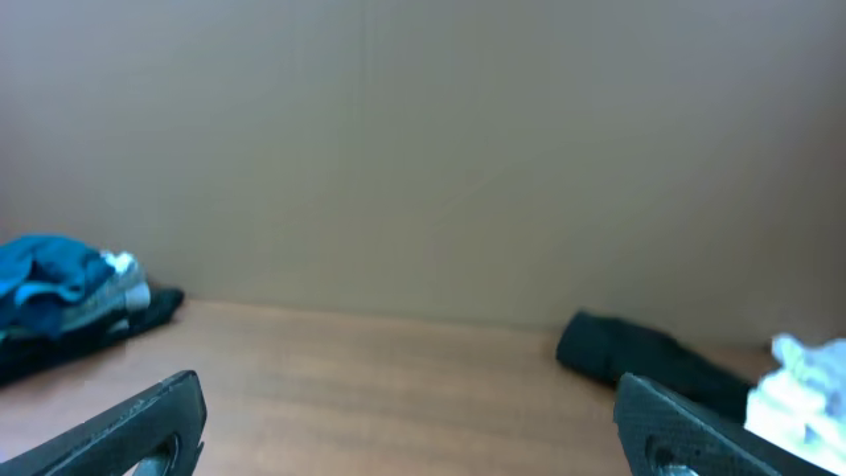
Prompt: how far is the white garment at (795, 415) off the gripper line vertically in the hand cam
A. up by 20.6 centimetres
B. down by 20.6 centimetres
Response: B

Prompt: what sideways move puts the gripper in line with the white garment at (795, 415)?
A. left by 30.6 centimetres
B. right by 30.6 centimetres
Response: B

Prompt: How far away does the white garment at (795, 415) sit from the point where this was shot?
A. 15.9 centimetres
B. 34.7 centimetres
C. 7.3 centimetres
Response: B

